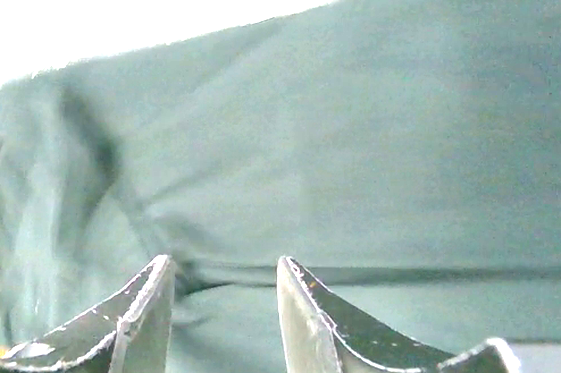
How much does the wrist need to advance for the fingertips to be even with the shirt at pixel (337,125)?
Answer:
The shirt at pixel (337,125): 126mm.
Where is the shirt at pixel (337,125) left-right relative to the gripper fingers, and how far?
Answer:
It's 66mm to the right.
